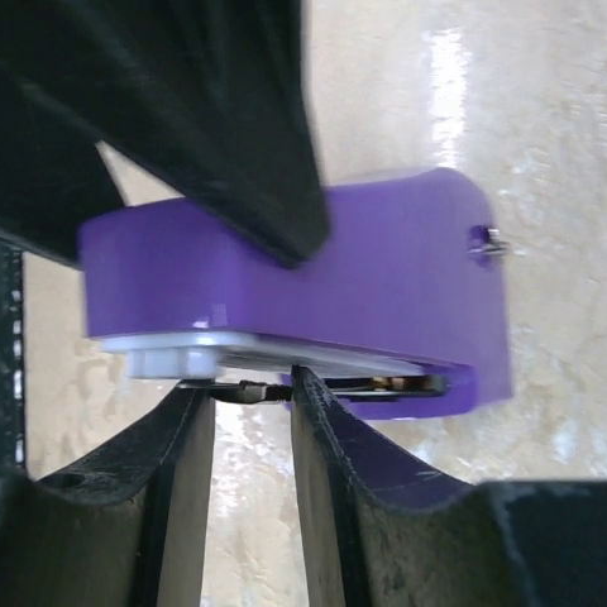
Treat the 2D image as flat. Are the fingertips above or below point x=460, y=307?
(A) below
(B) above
A
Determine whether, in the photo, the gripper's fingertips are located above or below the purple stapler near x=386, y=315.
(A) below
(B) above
A
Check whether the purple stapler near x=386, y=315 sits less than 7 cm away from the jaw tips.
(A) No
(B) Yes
B
